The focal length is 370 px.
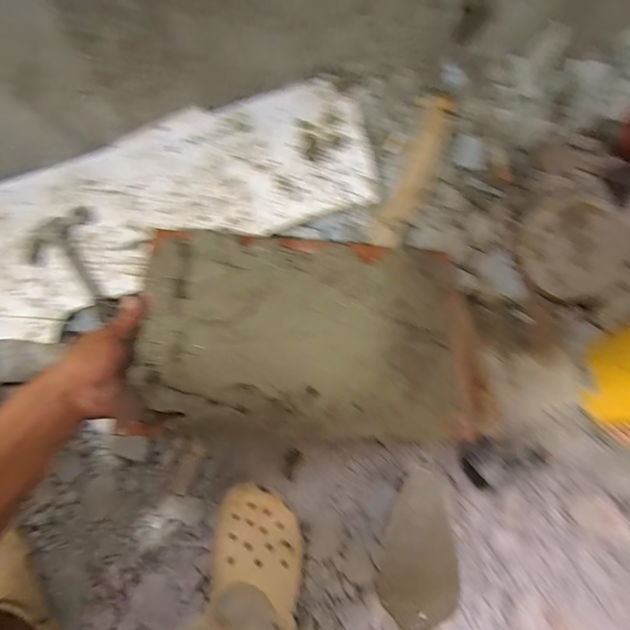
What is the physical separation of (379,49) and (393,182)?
6.82 inches

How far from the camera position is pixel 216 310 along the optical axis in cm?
42.5

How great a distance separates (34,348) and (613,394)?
2.485 feet

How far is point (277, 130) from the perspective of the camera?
528 mm

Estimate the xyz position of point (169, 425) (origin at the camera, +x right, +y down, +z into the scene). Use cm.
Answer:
(-15.1, 11.5, 38.0)

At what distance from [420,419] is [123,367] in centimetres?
32.4

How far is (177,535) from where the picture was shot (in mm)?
503

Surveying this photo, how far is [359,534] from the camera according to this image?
0.491 meters

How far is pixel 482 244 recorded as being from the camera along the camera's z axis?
1.776 feet

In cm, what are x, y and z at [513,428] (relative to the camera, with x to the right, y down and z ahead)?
(27.9, 15.9, 51.5)

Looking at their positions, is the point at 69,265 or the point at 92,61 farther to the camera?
the point at 69,265

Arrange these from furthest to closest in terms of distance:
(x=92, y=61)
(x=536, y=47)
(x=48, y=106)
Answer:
(x=536, y=47)
(x=48, y=106)
(x=92, y=61)

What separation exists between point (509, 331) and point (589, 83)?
457 mm

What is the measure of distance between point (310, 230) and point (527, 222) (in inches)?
12.68

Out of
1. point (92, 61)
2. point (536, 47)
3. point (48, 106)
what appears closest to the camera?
point (92, 61)

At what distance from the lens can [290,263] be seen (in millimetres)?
465

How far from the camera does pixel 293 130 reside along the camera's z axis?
527 mm

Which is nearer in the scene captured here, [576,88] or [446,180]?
[446,180]

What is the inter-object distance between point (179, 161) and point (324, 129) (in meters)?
0.212

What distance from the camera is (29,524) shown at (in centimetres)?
50.4

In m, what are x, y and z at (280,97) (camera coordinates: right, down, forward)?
(-0.050, -0.316, 0.531)

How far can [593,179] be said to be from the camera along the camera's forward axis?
1.869 ft

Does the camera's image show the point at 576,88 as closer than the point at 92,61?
No
